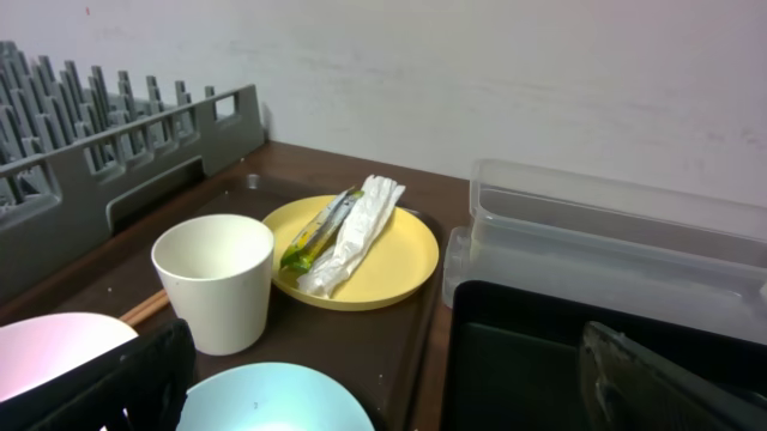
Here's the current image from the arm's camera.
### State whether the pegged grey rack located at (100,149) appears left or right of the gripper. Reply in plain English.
The lateral correction needed for the pegged grey rack is to the left.

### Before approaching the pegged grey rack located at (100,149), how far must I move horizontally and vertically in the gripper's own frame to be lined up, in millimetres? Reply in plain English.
The sideways and vertical offset from the gripper's axis to the pegged grey rack located at (100,149) is 273 mm left and 27 mm down.

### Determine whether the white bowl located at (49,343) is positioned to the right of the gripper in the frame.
No.

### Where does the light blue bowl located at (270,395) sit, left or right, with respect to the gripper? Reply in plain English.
The light blue bowl located at (270,395) is positioned to the gripper's left.

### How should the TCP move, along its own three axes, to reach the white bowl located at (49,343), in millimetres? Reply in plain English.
Using the gripper's own axes, the move from the fingertips to the white bowl located at (49,343) is 200 mm left, 97 mm down and 106 mm forward.

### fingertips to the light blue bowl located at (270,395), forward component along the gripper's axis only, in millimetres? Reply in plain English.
Looking down the gripper's axis, the fingertips are behind the light blue bowl located at (270,395) by 95 mm.

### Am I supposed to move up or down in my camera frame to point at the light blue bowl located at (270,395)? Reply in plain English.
In my own camera frame, to point at the light blue bowl located at (270,395) I have to go down.

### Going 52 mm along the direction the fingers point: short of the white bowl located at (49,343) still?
Yes.

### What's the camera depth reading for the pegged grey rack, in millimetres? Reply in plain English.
From the viewpoint of this photo, the pegged grey rack is 374 mm away.

